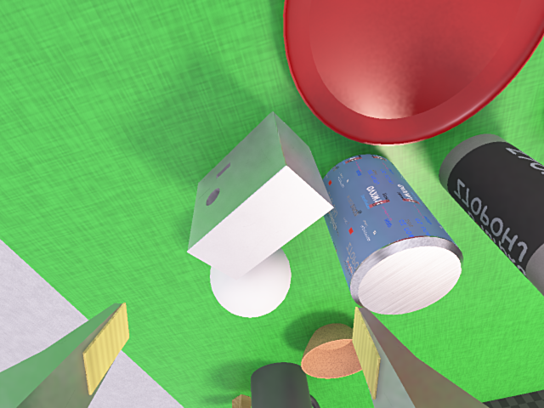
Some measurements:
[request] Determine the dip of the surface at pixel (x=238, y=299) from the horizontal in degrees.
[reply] 23
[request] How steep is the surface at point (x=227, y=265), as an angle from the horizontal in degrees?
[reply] 0
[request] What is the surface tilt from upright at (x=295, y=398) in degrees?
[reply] 1
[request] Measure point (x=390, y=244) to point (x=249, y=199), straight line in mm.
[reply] 87
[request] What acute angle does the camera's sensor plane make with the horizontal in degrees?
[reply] 37
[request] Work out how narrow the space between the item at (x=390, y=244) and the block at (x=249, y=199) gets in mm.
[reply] 28
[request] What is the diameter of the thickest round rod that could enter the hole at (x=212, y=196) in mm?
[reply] 15
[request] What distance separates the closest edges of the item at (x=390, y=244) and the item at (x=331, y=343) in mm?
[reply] 154
